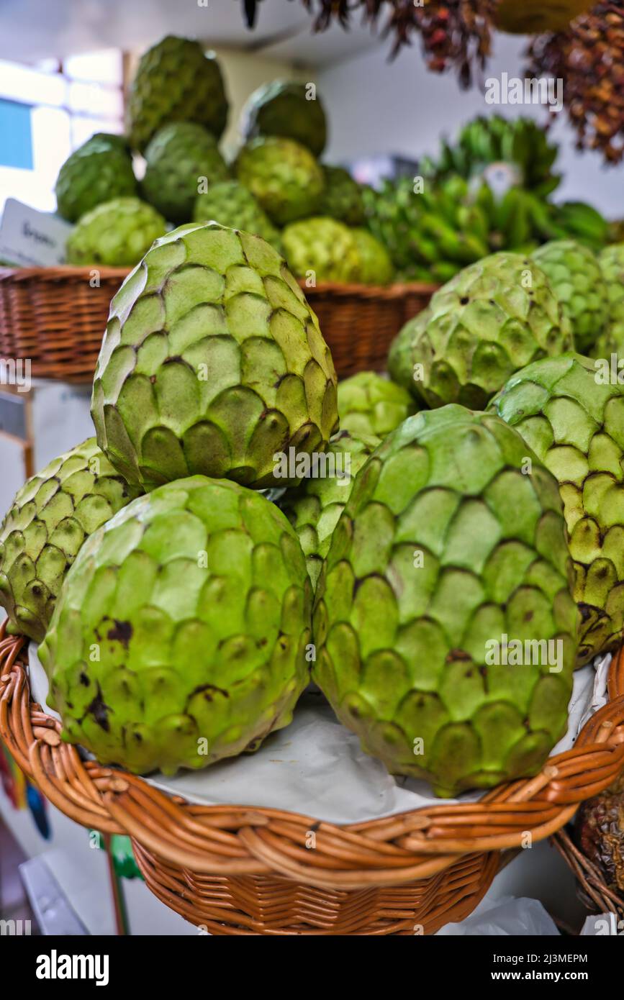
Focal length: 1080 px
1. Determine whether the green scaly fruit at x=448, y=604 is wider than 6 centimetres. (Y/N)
Y
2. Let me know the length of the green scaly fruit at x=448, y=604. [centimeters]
18.0 centimetres
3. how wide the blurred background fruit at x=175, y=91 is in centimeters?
10.7 centimetres
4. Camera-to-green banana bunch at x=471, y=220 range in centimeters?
108.8 centimetres
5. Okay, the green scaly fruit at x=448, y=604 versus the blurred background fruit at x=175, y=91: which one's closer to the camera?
The green scaly fruit
